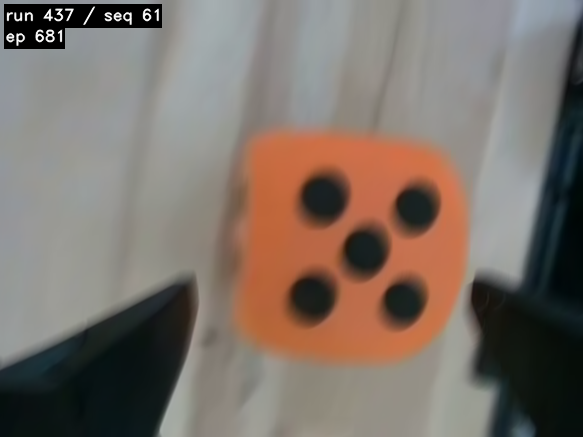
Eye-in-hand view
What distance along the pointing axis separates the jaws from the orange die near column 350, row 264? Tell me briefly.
About 1.6 centimeters along the axis.

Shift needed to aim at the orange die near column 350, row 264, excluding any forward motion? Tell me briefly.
Just 0.7 centimeters to the right and 0.1 centimeters up.

